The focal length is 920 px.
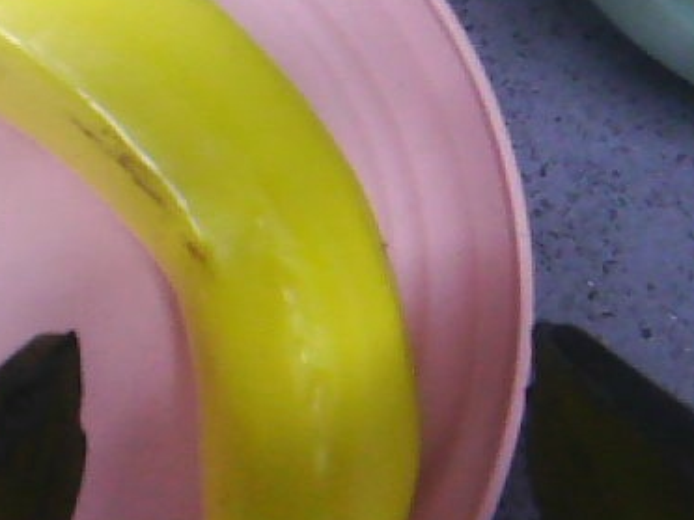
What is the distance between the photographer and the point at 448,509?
0.169 metres

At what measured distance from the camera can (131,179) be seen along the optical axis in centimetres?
14.5

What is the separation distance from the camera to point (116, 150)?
0.142 meters

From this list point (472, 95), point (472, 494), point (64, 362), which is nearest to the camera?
point (64, 362)

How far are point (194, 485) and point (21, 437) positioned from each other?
8.5 cm

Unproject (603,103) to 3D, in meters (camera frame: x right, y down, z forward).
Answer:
(0.062, -0.038, 0.225)

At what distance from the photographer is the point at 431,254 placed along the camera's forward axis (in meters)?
0.185

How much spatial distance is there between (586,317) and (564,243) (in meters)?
0.017

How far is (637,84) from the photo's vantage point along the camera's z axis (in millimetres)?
229

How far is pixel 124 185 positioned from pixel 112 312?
3.5 cm

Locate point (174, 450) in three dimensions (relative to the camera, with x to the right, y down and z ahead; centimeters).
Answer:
(-3.2, 3.5, 17.3)

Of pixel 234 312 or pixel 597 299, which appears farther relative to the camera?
pixel 597 299

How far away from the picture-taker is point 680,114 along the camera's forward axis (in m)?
0.230

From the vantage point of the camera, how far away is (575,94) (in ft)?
0.732

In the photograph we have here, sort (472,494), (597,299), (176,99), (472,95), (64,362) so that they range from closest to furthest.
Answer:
(64,362) → (176,99) → (472,494) → (472,95) → (597,299)

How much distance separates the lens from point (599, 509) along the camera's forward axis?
0.322 ft

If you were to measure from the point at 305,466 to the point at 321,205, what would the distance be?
41mm

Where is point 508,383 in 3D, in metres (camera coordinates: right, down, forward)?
(0.030, 0.023, 0.175)

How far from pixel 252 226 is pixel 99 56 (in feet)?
0.117

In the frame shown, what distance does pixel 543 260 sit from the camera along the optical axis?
21.0cm

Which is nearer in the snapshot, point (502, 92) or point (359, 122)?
point (359, 122)

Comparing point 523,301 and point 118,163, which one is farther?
point 523,301
